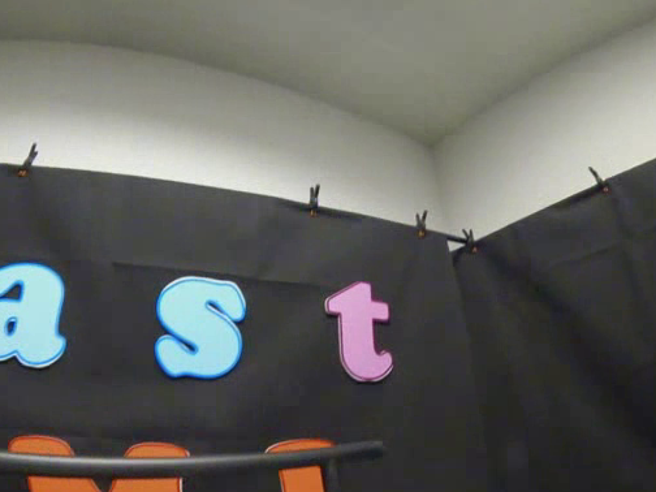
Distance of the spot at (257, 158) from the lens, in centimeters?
Around 219.4 centimeters
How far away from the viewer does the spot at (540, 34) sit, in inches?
Around 76.0 inches
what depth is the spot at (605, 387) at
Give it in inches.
Around 33.4 inches
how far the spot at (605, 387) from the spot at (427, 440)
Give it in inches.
Around 20.4 inches
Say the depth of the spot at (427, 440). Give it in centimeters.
Around 96.3 centimeters
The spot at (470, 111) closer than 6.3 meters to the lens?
Yes
